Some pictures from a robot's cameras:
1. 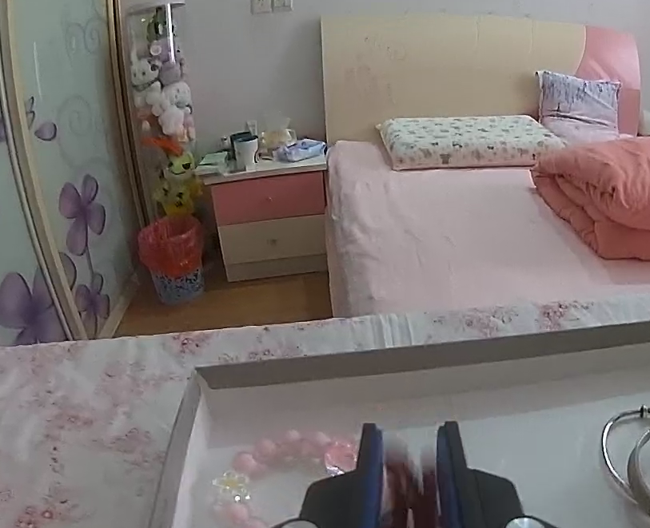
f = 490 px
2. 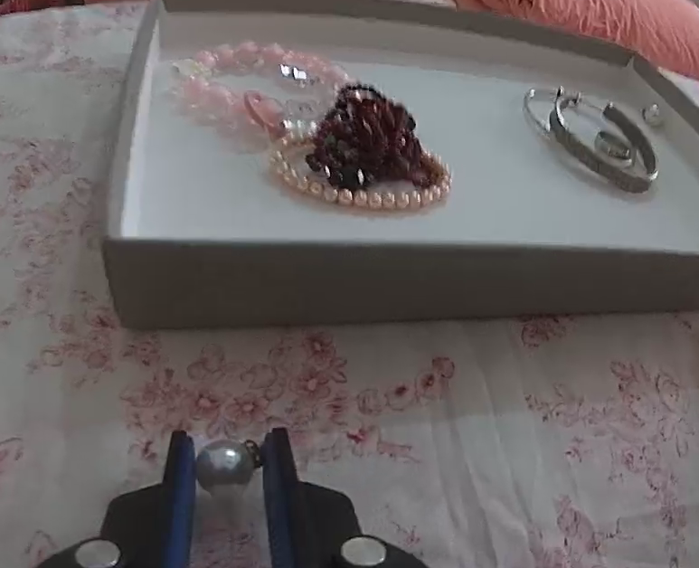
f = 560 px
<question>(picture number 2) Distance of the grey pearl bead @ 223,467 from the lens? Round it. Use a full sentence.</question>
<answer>The grey pearl bead @ 223,467 is at a depth of 12 cm.</answer>
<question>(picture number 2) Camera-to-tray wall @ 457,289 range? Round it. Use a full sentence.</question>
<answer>In camera coordinates, the tray wall @ 457,289 has a depth of 16 cm.</answer>
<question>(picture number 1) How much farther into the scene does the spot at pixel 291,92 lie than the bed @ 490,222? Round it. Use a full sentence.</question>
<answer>The front-to-back separation from the bed @ 490,222 back to the spot at pixel 291,92 is 80 cm.</answer>
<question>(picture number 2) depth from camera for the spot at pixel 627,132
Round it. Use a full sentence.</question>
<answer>The spot at pixel 627,132 sits 29 cm from the camera.</answer>
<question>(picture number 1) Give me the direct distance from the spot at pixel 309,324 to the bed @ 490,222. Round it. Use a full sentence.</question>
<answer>The Euclidean distance from the spot at pixel 309,324 to the bed @ 490,222 measures 102 cm.</answer>
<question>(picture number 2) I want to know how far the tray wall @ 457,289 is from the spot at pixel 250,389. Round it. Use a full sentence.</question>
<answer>Going straight from the tray wall @ 457,289 to the spot at pixel 250,389 covers 7 cm.</answer>
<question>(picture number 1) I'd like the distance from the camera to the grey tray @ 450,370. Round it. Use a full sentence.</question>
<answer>The camera is separated from the grey tray @ 450,370 by 25 cm.</answer>
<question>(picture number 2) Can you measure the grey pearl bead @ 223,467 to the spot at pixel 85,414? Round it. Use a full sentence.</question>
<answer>The Euclidean distance from the grey pearl bead @ 223,467 to the spot at pixel 85,414 measures 4 cm.</answer>
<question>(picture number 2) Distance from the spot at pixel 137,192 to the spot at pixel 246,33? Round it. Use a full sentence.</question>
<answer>The vector from the spot at pixel 246,33 to the spot at pixel 137,192 has a length of 14 cm.</answer>
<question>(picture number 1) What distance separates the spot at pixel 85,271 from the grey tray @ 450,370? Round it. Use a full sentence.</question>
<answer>The grey tray @ 450,370 lies at a distance from the spot at pixel 85,271 of about 165 cm.</answer>
